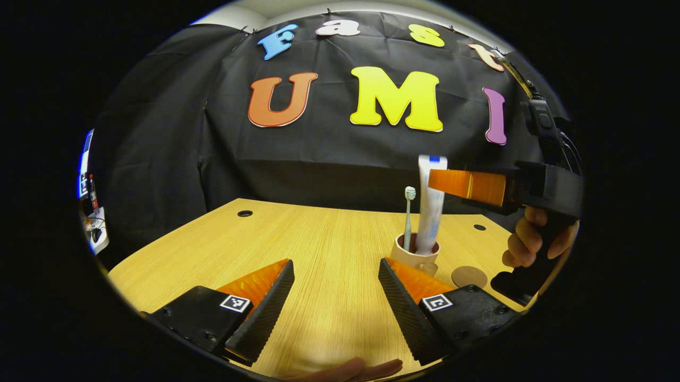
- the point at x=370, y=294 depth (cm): 22.0
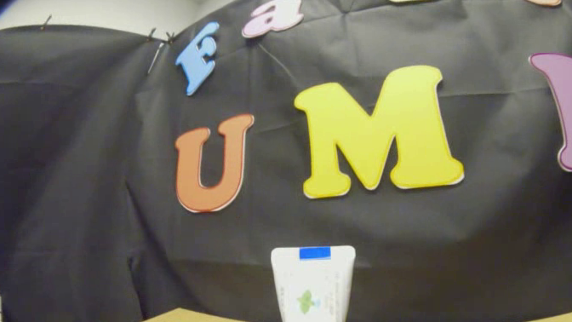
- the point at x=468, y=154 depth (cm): 44.9
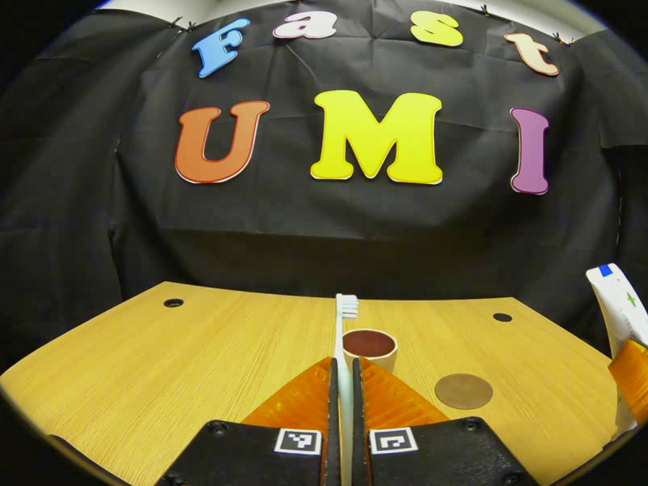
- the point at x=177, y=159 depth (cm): 65.8
